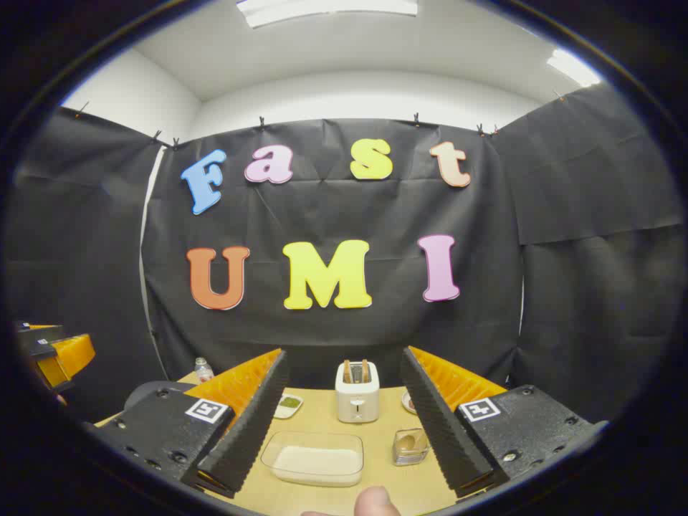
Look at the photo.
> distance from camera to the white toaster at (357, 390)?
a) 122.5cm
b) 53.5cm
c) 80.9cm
b) 53.5cm
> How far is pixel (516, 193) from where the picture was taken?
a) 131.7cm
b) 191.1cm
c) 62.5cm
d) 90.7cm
d) 90.7cm
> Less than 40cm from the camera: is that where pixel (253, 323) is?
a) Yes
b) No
b) No
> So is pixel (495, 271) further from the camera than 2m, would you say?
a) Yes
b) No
b) No
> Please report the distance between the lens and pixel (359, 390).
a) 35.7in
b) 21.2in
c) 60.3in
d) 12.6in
b) 21.2in
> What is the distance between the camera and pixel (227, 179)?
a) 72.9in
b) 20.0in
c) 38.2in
c) 38.2in
